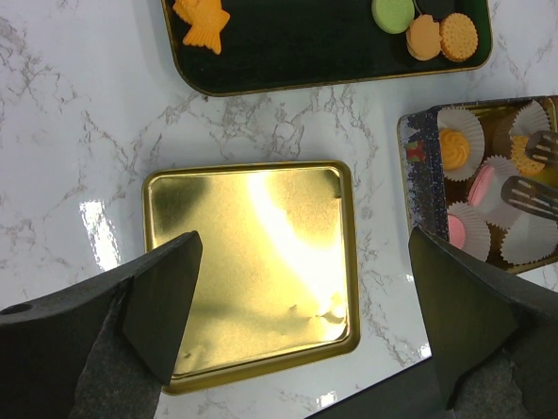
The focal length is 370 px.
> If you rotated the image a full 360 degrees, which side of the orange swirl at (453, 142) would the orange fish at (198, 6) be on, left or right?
left
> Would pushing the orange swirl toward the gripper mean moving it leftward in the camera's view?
yes
